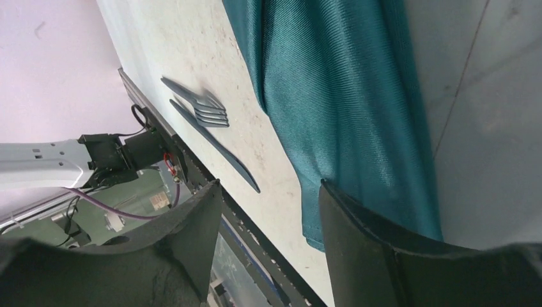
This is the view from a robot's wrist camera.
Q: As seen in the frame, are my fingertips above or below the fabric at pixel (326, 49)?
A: below
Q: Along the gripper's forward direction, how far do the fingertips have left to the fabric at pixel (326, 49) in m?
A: 0.013
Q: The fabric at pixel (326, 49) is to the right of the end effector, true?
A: yes
